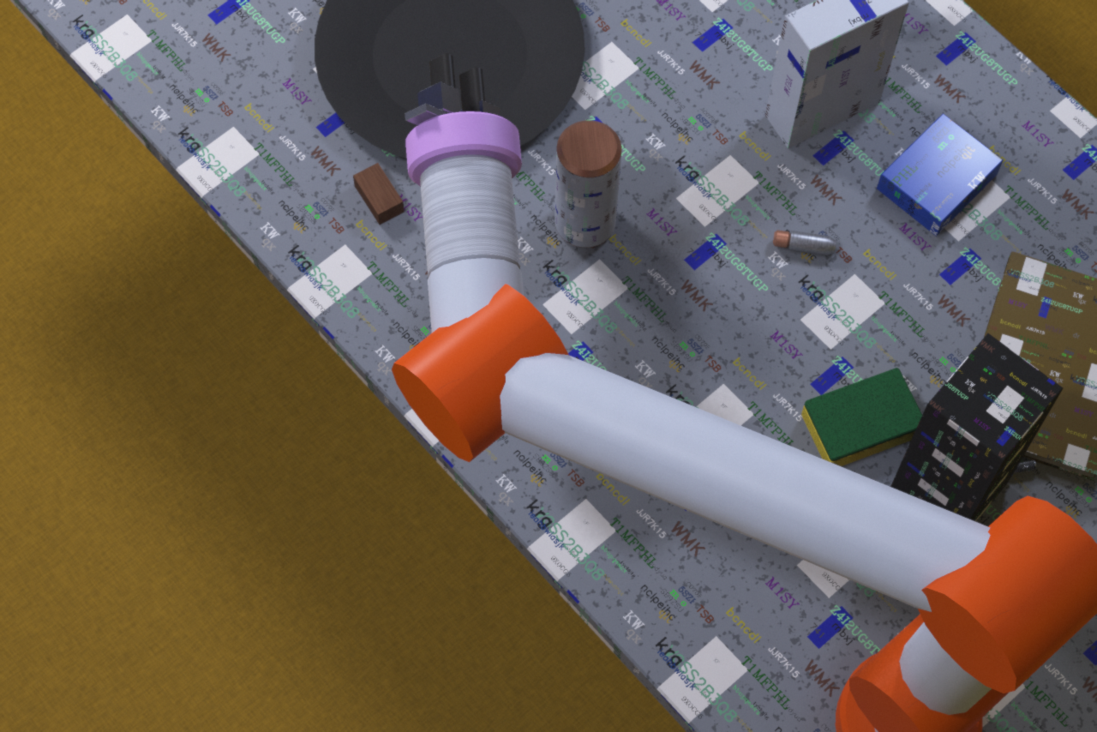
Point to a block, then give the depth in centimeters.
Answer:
(378,194), 184.1 centimeters

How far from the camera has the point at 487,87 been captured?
74.95 inches

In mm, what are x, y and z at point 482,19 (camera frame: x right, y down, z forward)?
(-59, -314, 1932)

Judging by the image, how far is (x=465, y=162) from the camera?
4.796 ft

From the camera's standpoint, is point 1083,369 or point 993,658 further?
point 1083,369

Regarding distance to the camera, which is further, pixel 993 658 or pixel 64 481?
pixel 64 481

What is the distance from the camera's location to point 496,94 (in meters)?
1.901

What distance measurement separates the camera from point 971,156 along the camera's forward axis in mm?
1853

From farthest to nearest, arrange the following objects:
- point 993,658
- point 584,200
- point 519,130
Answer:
point 519,130
point 584,200
point 993,658

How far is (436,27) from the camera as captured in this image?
75.93 inches

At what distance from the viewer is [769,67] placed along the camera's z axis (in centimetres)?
192.0

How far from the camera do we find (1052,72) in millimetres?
2669

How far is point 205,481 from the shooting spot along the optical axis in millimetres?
2439

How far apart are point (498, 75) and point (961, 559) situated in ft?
2.508

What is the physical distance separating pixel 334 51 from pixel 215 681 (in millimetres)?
786

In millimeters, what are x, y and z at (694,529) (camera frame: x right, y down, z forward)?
(119, 133, 1742)

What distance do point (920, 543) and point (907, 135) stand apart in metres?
0.656

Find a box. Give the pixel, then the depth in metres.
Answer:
(939,174), 1.846 metres

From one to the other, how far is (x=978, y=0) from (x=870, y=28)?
1.007 meters
